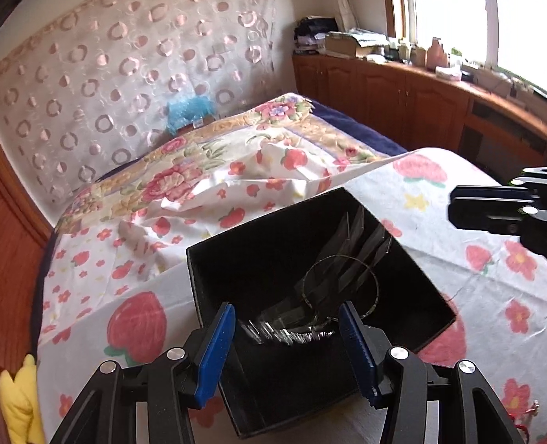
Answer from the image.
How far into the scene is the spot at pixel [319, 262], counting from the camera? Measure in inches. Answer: 7
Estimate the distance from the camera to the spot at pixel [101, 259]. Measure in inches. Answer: 25
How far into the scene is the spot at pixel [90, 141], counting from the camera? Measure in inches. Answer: 54
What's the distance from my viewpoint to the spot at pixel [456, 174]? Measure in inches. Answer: 10
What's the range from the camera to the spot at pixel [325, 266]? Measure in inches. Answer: 7
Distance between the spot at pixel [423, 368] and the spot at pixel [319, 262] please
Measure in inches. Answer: 5
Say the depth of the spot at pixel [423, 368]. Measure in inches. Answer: 2
